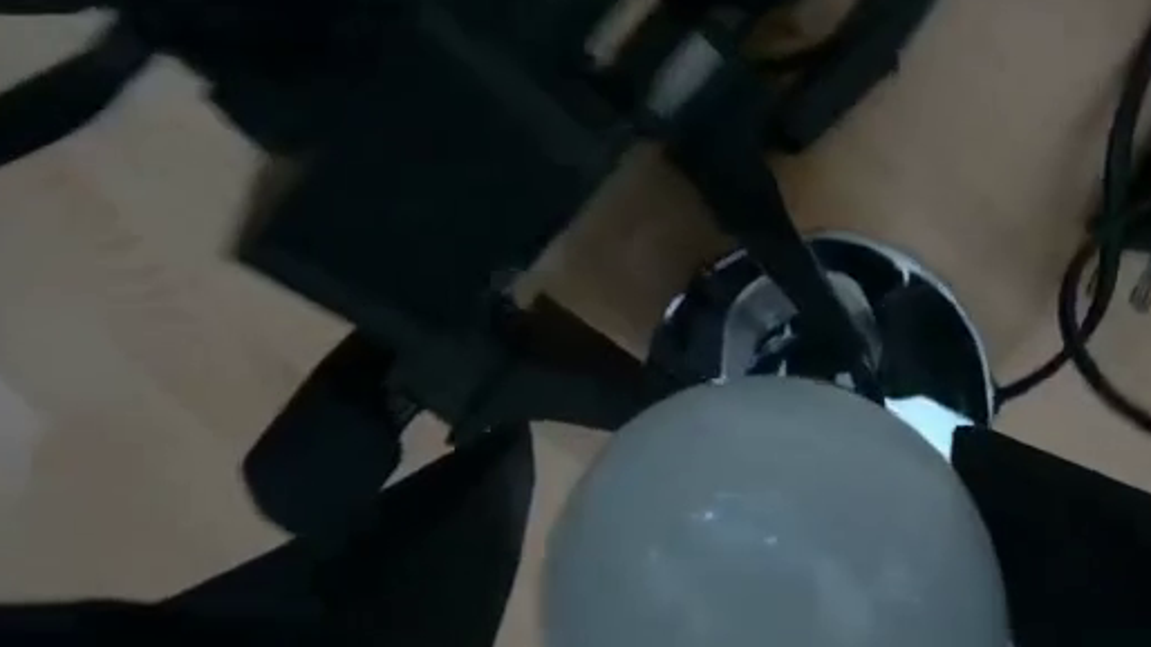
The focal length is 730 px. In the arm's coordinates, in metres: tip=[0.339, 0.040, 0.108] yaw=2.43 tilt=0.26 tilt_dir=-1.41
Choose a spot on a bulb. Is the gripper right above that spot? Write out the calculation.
Bulb: at (771, 572)
Where the gripper would land: (744, 442)
Error right in the picture ≈ 0.006 m
Error up in the picture ≈ -0.005 m
Picture right, in the arm's axes = (cos(yaw), sin(yaw)) = (cos(2.43), sin(2.43)) = (-0.757, 0.653)
Picture up, in the arm's axes = (-sin(yaw), cos(yaw)) = (-0.653, -0.757)
Move = error right · picture right + error up · picture up = 0.006 · (-0.757, 0.653) + (-0.005) · (-0.653, -0.757) = (-0.001, 0.008) m
New position = tip + move = (0.339, 0.040) + (-0.001, 0.008) = (0.338, 0.048) m
Length of the move = √((-0.001)² + 0.008²) = 0.008 m
Lined up (within 0.02 m)? 0.008 < 0.02, so yes
